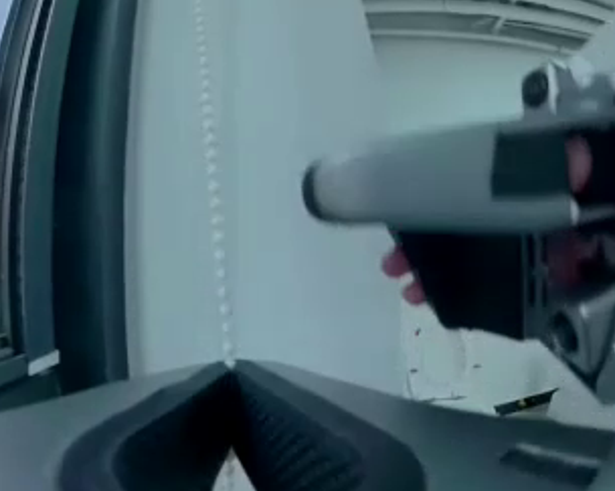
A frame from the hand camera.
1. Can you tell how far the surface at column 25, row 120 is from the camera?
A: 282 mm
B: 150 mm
B
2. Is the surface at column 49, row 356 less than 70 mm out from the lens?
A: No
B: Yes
A
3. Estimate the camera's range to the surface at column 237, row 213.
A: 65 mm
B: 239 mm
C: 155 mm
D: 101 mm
B
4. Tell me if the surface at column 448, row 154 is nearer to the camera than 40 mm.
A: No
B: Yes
A
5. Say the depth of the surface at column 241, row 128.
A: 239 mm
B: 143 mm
A
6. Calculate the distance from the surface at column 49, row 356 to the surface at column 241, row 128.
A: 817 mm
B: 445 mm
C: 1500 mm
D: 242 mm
D
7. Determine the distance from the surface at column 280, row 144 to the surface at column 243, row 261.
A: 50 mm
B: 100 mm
B
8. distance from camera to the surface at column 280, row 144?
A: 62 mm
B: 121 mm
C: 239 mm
C
